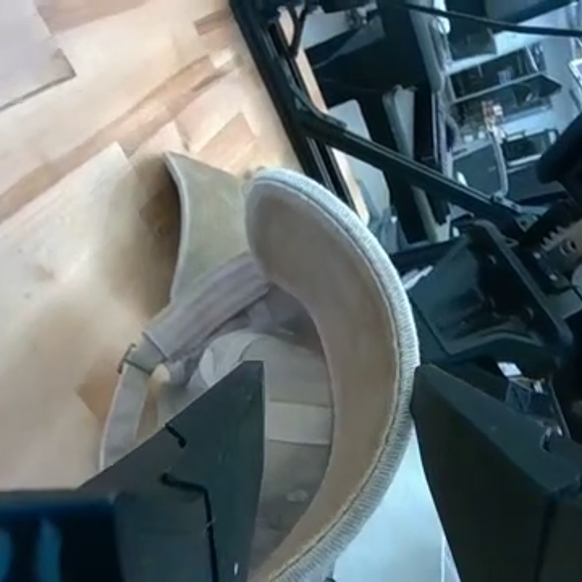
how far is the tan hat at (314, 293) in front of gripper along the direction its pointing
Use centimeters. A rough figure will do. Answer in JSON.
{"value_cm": 4}
